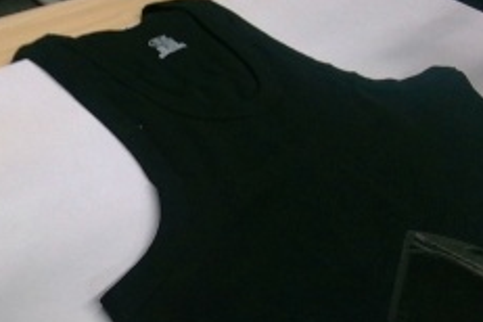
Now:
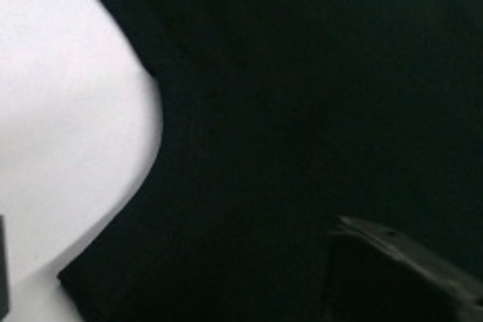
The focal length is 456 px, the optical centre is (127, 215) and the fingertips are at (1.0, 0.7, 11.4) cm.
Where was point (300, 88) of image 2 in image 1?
[253, 184]
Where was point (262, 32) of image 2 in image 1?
[228, 150]
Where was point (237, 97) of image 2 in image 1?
[209, 195]
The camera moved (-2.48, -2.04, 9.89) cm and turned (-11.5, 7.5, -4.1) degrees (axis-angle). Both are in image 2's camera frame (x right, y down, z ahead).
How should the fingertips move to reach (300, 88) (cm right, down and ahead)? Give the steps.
Same point in image 1: (253, 184)
Lens distortion: small
With the camera's turn undone = (253, 184) rotated by (11.5, -7.5, 4.1) degrees = (199, 99)
Disparity in x = 199 − 300 = -101 px
Pixels from centre = 199 − 127 = 72 px
Depth = (focal length × move right − pixels from centre × move ahead) ÷ disparity = (456 × (-2.48) − 72 × 9.89) ÷ (-101) = (-1130.88 − 712.08) ÷ (-101) = -1842.96 ÷ (-101) = 18.2 cm
Right of the camera = (x − centre x) × depth ÷ focal length = (300 − 127) × 18.2 ÷ 456 = 6.9 cm
Down from the camera = (y − centre y) × depth ÷ focal length = (88 − 215) × 18.2 ÷ 456 = -5.1 cm
Offset = (right, down, depth) − fingertips = (6.9, -5.1, 18.2) − (1.0, 0.7, 11.4) = (5.9, -5.8, 6.8) cm
Would the fingertips close on that exact spot? no
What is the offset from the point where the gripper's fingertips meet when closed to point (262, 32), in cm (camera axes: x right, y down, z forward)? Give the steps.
Same point in image 1: (228, 150)
Lens distortion: small
With the camera's turn undone = (228, 150) rotated by (11.5, -7.5, 4.1) degrees = (178, 61)
Disparity in x = 178 − 262 = -84 px
Pixels from centre = 178 − 127 = 51 px
Depth = (focal length × move right − pixels from centre × move ahead) ÷ disparity = (456 × (-2.48) − 51 × 9.89) ÷ (-84) = (-1130.88 − 504.39) ÷ (-84) = -1635.27 ÷ (-84) = 19.5 cm
Right of the camera = (x − centre x) × depth ÷ focal length = (262 − 127) × 19.5 ÷ 456 = 5.8 cm
Down from the camera = (y − centre y) × depth ÷ focal length = (32 − 215) × 19.5 ÷ 456 = -7.8 cm
Offset = (right, down, depth) − fingertips = (5.8, -7.8, 19.5) − (1.0, 0.7, 11.4) = (4.8, -8.5, 8.1) cm
Would the fingertips close on that exact spot? no
